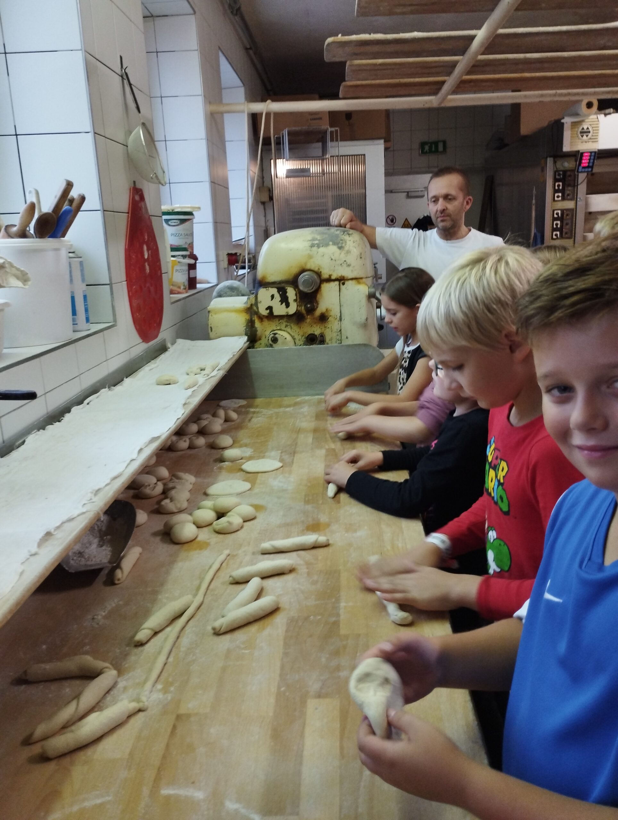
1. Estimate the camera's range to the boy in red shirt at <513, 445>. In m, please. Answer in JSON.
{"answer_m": 1.67}
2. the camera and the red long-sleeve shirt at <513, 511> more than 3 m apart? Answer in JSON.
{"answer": false}
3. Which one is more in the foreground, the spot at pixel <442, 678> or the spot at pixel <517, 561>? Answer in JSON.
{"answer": "spot at pixel <442, 678>"}
